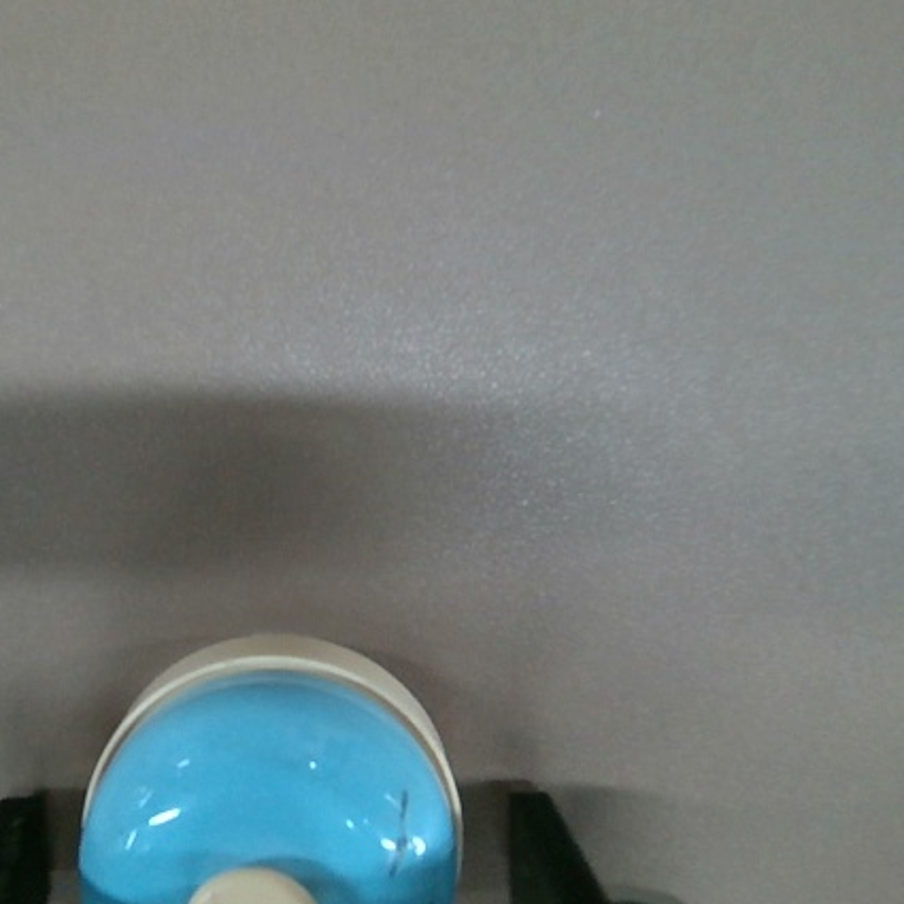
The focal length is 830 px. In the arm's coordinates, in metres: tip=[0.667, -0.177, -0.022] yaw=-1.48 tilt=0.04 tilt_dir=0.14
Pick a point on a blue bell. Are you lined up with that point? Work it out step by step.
Blue bell: at (275, 822)
Spot straight below the gripper: (276, 813)
Offset right in the picture ≈ 0.004 m
Offset up in the picture ≈ 0.021 m
Picture right, in the arm's axes = (cos(yaw), sin(yaw)) = (cos(-1.48), sin(-1.48)) = (0.091, -0.996)
Picture up, in the arm's axes = (-sin(yaw), cos(yaw)) = (0.996, 0.091)
Move = offset right · picture right + offset up · picture up = 0.004 · (0.091, -0.996) + 0.021 · (0.996, 0.091) = (0.021, -0.002) m
Target = tip + move = (0.667, -0.177) + (0.021, -0.002) = (0.688, -0.179) m
Distance to move = √(0.021² + (-0.002)²) = 0.021 m
Lined up (within 0.02 m)? 0.021 ≥ 0.02, so no
